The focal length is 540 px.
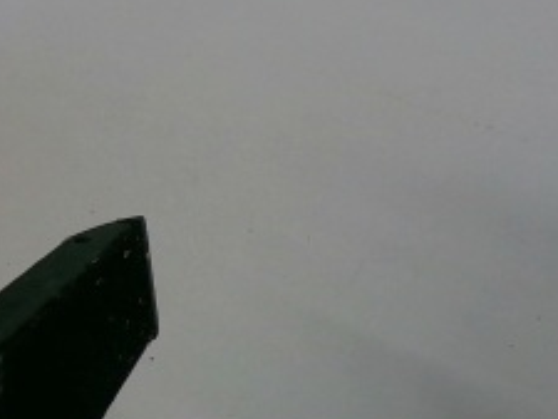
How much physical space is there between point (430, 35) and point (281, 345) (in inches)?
6.61

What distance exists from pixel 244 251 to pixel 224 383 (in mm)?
46

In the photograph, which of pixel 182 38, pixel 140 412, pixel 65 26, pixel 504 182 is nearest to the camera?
pixel 140 412

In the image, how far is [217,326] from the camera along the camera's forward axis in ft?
0.555

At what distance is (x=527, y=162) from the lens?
18.7cm

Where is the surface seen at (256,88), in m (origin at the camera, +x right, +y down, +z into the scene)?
(-0.009, -0.055, 0.245)

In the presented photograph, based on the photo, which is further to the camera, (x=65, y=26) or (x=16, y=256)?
(x=65, y=26)

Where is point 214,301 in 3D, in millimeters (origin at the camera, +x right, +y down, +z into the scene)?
(-20, 29, 175)

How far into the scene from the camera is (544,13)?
24.6 centimetres

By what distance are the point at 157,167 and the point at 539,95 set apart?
15.8 centimetres

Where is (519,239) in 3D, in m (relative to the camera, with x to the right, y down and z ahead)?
(0.078, 0.010, 0.167)

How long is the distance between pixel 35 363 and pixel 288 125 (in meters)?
0.170

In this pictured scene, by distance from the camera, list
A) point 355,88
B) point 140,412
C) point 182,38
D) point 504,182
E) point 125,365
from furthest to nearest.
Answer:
point 182,38 → point 355,88 → point 504,182 → point 140,412 → point 125,365

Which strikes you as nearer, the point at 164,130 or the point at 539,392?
the point at 539,392

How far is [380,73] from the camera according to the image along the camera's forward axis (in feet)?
0.776

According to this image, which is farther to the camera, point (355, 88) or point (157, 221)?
point (355, 88)

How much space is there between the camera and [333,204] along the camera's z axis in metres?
0.192

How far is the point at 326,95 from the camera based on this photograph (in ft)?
0.763

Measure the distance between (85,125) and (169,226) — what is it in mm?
80

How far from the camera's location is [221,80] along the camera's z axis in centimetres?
25.3

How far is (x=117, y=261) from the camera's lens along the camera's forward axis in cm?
8.2

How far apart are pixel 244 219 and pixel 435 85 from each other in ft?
0.334

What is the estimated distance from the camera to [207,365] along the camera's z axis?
0.530 feet
